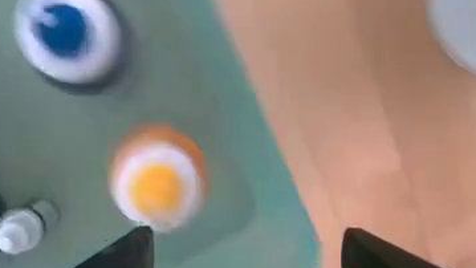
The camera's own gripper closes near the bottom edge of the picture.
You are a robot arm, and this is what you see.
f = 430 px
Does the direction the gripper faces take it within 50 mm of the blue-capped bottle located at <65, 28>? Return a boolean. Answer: False
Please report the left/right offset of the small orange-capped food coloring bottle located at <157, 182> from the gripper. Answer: 1.1 in left, roughly.
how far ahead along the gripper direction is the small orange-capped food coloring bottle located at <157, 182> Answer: Close to 1.1 in.
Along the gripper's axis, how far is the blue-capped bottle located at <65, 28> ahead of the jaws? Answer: It's 1.2 in.
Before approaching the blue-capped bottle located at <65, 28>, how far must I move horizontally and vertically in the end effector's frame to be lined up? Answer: Move 2.0 in left and 2.1 in up.
